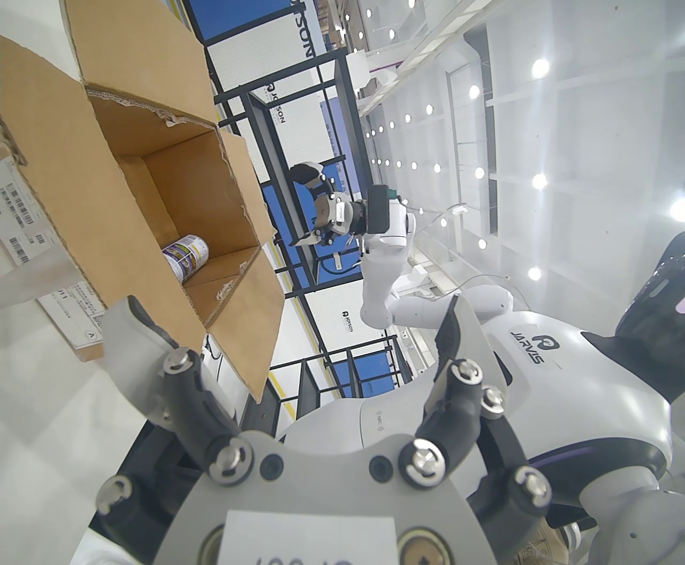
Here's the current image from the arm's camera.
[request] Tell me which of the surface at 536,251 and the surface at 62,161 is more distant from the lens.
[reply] The surface at 536,251
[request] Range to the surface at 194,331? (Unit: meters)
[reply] 0.24 m
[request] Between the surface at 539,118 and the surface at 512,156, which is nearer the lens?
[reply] The surface at 539,118
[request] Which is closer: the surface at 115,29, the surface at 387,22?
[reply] The surface at 115,29
